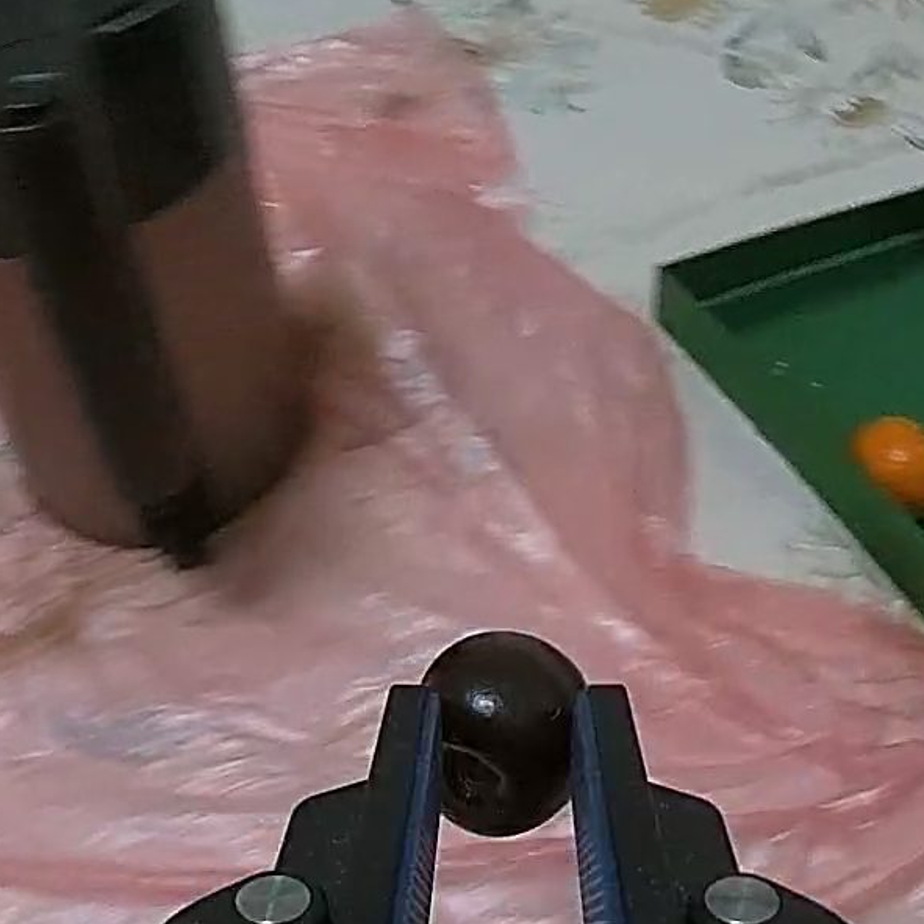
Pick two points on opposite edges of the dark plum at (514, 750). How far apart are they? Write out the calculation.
Actual size ≈ 2.7 cm
Endpoints: (495, 630), (527, 832)
Size in the image = √((527 - 495)² + (832 - 630)²) = 205 px
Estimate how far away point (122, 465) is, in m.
0.29
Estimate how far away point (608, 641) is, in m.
0.34
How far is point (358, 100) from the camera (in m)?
0.62
